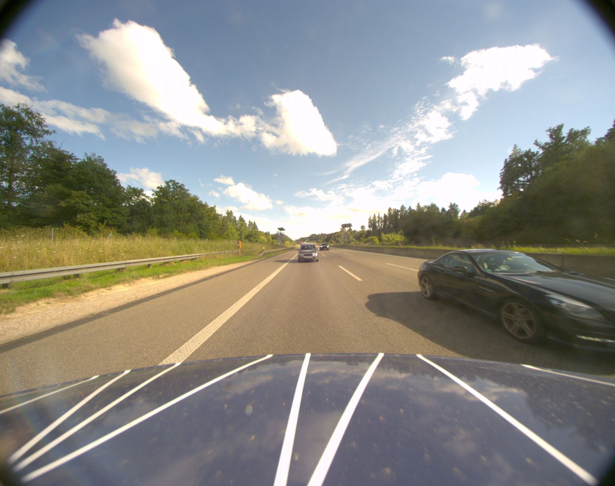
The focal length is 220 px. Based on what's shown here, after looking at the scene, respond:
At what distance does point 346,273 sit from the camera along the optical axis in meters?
11.9

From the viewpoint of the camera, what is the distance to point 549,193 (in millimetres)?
28947

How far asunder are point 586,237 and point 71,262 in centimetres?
4641

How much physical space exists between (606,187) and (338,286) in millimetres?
32496

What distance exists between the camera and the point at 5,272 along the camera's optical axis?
7937 millimetres

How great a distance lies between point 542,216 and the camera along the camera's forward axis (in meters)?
34.4

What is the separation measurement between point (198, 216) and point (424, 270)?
83.9 metres

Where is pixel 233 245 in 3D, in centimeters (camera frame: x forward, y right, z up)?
(3376, -1181, 0)

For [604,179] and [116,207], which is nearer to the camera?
[604,179]

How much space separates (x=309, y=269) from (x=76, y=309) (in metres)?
10.2

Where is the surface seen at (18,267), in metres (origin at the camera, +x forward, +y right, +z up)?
(8.47, -11.38, -0.86)

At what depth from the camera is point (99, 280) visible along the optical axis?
356 inches

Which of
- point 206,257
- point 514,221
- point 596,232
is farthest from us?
point 514,221

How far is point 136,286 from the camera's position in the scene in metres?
9.00

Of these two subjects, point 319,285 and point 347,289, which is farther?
point 319,285

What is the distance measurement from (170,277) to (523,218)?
49.0 meters

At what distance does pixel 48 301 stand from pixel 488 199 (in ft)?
316

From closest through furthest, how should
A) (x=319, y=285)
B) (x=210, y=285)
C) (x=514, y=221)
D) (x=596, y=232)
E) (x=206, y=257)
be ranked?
1. (x=319, y=285)
2. (x=210, y=285)
3. (x=206, y=257)
4. (x=596, y=232)
5. (x=514, y=221)

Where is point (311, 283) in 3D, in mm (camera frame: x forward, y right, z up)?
(8988, 128, -1591)

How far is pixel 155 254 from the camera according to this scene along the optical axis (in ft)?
53.9

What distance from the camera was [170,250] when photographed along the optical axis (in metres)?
18.9

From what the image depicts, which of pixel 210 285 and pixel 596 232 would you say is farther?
pixel 596 232

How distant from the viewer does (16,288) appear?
7283mm
